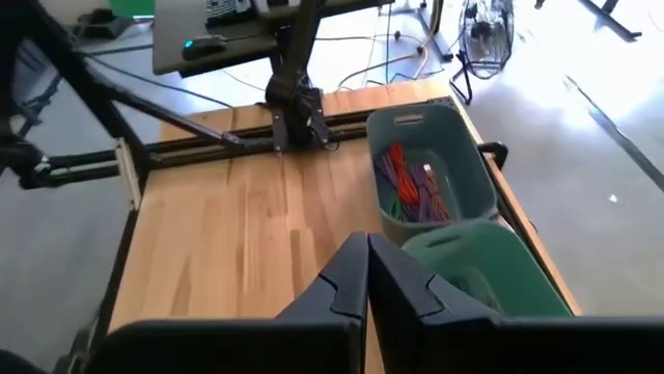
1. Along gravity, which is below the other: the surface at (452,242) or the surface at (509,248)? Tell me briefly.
Of the surface at (452,242) and the surface at (509,248), the surface at (452,242) is lower.
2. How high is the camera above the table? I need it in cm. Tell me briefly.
The lens's height over the table is 57.7 cm.
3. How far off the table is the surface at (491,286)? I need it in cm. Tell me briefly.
Measured up from the table, the surface at (491,286) is at 1.7 cm.
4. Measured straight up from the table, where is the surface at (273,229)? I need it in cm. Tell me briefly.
Relative to the table, the height of the surface at (273,229) is 0.0 cm.
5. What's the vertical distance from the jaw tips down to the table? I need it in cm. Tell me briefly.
To bring its tips level with the table, the hand must descend 47.8 cm.
